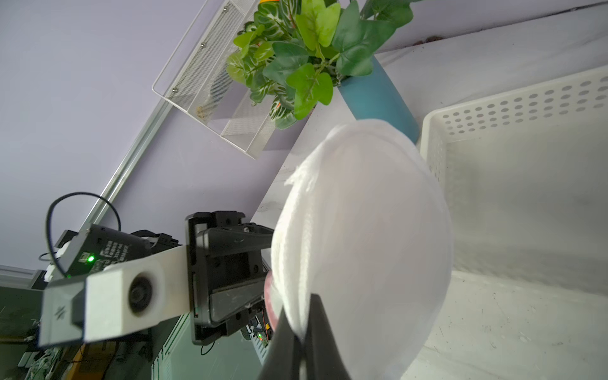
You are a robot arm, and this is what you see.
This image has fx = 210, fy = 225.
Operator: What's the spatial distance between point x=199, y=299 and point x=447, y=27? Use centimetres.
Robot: Approximately 69.6 cm
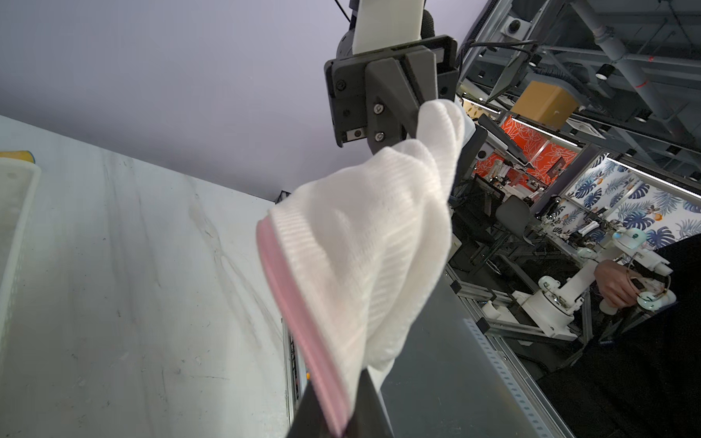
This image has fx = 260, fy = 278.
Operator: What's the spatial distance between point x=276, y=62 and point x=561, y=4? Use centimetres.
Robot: Approximately 61.1 cm
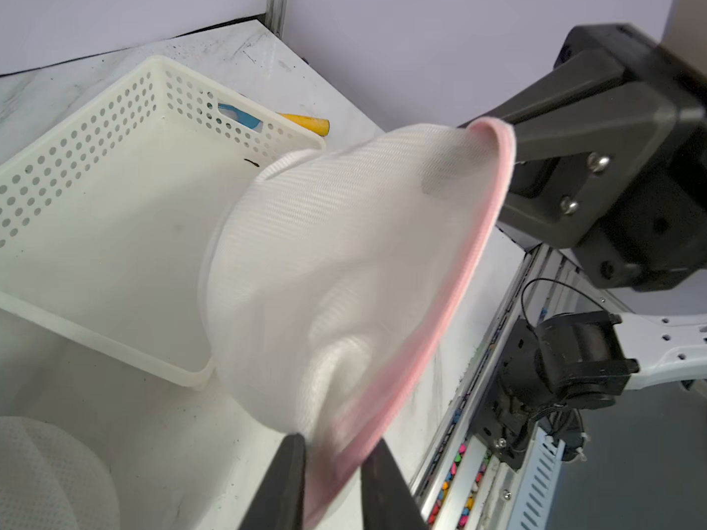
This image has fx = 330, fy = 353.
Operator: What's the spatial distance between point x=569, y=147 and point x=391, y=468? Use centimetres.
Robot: Approximately 12.2 cm
